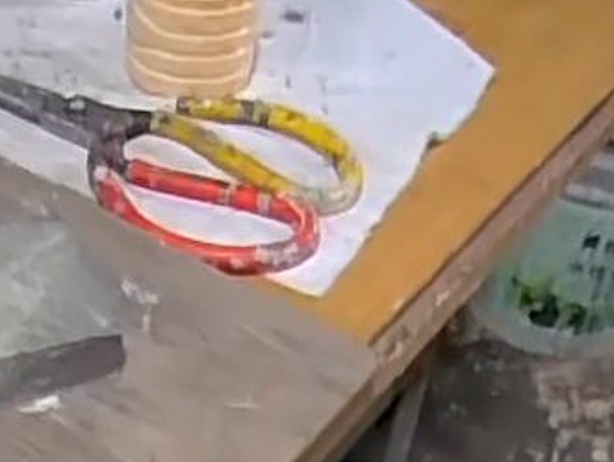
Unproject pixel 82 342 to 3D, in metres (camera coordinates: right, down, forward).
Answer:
(-0.074, 0.037, 0.397)

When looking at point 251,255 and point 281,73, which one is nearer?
point 251,255

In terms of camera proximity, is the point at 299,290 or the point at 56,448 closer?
the point at 56,448

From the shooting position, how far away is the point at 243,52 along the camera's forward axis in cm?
58.2

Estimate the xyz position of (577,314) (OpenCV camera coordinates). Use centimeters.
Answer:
(36.0, 11.1, 166.9)

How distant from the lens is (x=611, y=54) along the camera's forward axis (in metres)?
0.688

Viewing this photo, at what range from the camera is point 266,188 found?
525mm

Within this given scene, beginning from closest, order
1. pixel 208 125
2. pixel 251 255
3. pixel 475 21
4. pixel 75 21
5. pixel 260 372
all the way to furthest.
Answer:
1. pixel 260 372
2. pixel 251 255
3. pixel 208 125
4. pixel 75 21
5. pixel 475 21

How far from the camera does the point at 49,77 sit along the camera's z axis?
57.8cm

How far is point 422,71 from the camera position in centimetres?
61.9

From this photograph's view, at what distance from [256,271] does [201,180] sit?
0.203 ft

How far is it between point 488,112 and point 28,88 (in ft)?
0.752

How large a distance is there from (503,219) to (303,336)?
0.133 metres

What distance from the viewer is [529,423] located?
1.683 metres

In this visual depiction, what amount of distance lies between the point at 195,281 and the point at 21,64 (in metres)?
0.184

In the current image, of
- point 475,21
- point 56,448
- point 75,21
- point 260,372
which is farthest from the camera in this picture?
point 475,21

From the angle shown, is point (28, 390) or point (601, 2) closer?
point (28, 390)

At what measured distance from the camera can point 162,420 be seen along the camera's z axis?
1.330 ft

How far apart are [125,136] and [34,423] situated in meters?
0.185

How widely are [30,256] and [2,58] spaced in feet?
0.677

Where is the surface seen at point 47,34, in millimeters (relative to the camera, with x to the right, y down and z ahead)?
(-132, -100, 609)

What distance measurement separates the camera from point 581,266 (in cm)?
161.3

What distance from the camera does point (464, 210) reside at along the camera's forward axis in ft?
1.815
